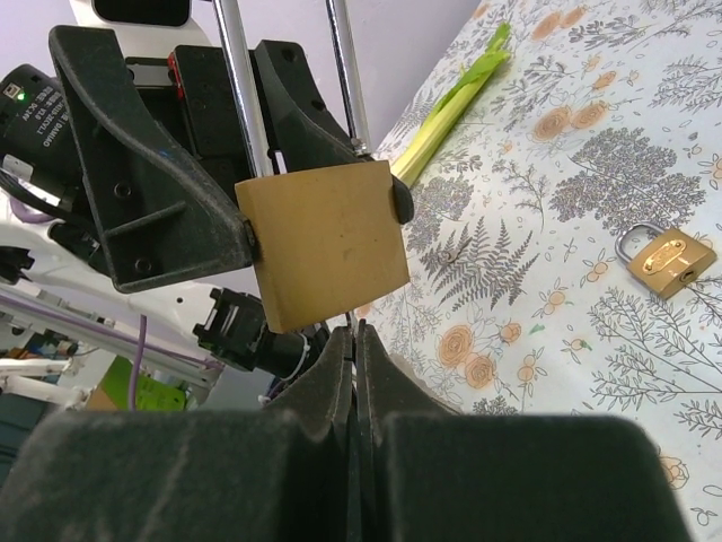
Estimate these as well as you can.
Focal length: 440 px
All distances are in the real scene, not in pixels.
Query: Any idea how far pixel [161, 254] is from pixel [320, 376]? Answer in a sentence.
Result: The actual distance between pixel [161, 254] and pixel [320, 376] is close to 10.3 centimeters.
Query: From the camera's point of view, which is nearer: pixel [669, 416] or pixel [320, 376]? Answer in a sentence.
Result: When pixel [669, 416] and pixel [320, 376] are compared by distance to the camera, the closer is pixel [320, 376].
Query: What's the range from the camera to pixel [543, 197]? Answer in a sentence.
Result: The camera depth at pixel [543, 197] is 39.1 centimeters.
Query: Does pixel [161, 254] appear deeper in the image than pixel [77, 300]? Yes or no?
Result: no
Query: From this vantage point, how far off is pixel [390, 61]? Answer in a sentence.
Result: The camera depth at pixel [390, 61] is 77.5 centimeters.
